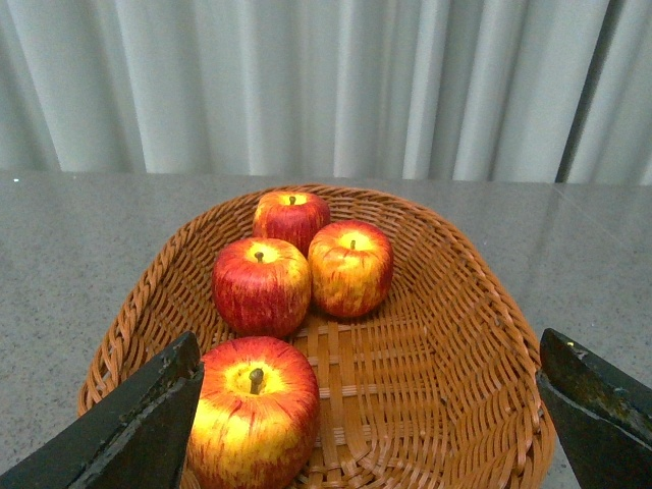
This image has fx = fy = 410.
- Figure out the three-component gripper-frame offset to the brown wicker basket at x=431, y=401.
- Relative to the jaws and in their own frame, the brown wicker basket is 5.7 cm to the right, 13.8 cm down and 9.4 cm forward.
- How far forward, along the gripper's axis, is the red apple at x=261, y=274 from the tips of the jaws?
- Depth-wise, along the approach, the red apple at x=261, y=274 lies in front of the fingers by 14.5 cm.
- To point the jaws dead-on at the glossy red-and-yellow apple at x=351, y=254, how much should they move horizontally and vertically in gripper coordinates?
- The in-plane displacement from the gripper axis to the glossy red-and-yellow apple at x=351, y=254 amounts to 1.0 cm to the right and 7.9 cm down.
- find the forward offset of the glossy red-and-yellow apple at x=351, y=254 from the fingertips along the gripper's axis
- Along the tool axis, the glossy red-and-yellow apple at x=351, y=254 sits beyond the tool tip by 17.4 cm.
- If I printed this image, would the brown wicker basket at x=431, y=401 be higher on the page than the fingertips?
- No.
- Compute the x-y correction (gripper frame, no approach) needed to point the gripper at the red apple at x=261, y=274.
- In the gripper's own frame, pointing the fingers straight at the red apple at x=261, y=274 calls for a shift of 5.0 cm to the left and 7.7 cm down.
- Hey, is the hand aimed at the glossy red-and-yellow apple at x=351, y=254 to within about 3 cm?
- no
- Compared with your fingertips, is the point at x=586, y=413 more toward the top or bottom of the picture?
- The point at x=586, y=413 is closer to the bottom edge than the fingertips.
